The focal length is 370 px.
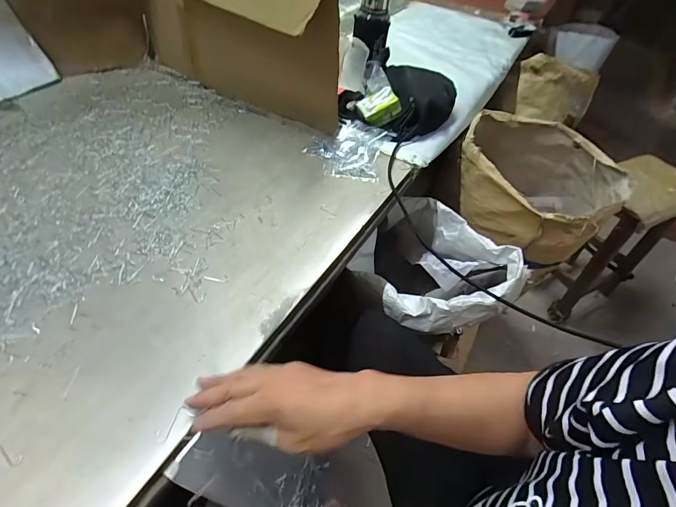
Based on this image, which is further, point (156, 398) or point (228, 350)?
point (228, 350)

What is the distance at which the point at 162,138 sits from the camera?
0.67m

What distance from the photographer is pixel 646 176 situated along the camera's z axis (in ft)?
3.92

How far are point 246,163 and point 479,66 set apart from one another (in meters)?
0.91

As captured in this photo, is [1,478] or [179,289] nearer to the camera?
[1,478]

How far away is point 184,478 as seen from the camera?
0.33m

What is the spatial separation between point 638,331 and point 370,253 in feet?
4.87

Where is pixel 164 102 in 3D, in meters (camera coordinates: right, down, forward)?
(-0.356, -0.309, 0.766)

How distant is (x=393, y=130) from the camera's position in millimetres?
736

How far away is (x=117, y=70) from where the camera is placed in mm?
845

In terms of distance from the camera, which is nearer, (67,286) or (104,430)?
(104,430)

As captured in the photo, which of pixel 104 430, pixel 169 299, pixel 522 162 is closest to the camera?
pixel 104 430

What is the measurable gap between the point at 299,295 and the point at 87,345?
232 mm

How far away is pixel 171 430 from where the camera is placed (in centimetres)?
34.5

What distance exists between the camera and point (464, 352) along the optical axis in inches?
42.49

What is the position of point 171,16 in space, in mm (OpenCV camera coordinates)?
(-346, -493, 778)

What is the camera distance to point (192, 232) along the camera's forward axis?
1.711 ft

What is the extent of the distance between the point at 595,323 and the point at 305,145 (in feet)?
4.84

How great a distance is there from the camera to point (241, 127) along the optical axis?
727 mm

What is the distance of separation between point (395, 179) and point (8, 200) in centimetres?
58.5

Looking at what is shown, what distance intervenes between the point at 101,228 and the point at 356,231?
1.161ft

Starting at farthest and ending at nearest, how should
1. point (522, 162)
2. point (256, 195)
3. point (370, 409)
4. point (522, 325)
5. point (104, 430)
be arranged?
point (522, 325)
point (522, 162)
point (256, 195)
point (104, 430)
point (370, 409)

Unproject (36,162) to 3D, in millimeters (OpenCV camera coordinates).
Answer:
(-482, -145, 598)
